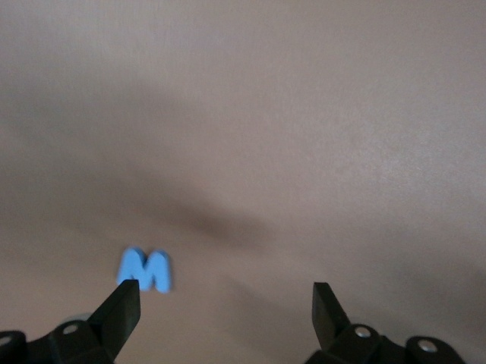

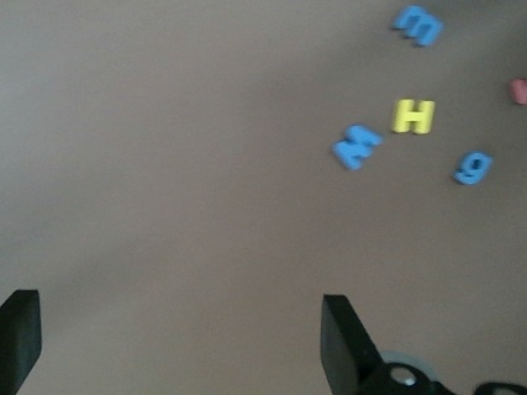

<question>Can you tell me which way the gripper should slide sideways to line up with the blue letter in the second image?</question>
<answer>Right.</answer>
